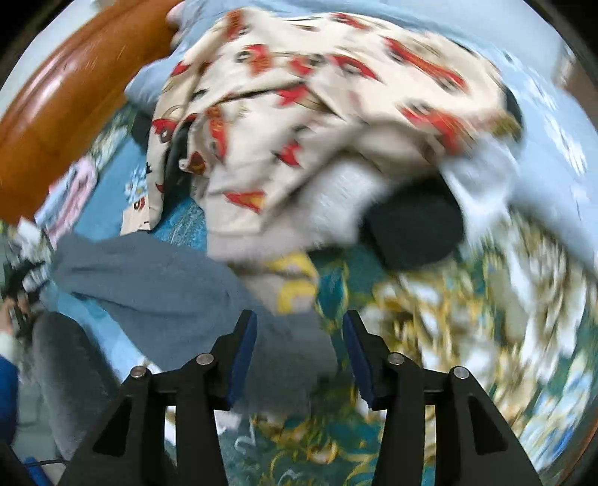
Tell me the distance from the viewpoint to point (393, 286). 22.4 cm
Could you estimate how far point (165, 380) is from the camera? 6.3 cm
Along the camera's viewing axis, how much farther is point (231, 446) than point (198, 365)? 12.8 cm
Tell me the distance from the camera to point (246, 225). 21.2 cm
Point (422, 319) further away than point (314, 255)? no
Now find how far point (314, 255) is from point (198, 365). 19.8 cm
